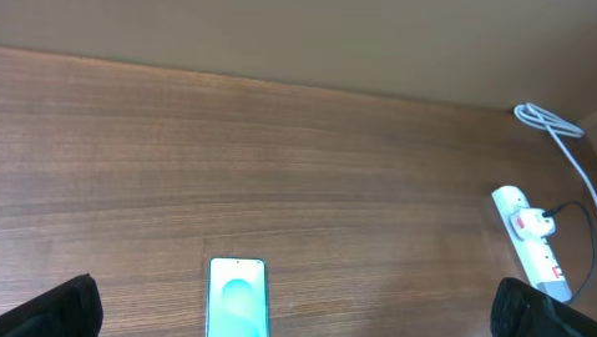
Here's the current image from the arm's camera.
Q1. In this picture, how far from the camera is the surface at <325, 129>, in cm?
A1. Looks like 67.5 centimeters.

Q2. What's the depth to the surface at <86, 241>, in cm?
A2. Estimated at 45.5 centimeters.

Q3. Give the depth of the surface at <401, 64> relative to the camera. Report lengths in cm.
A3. I'd estimate 71.3 centimeters.

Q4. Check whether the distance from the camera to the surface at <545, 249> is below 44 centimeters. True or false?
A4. false

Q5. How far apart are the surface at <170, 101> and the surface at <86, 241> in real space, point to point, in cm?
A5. Around 23.2 centimeters, point to point.

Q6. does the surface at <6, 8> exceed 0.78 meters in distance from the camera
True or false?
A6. false

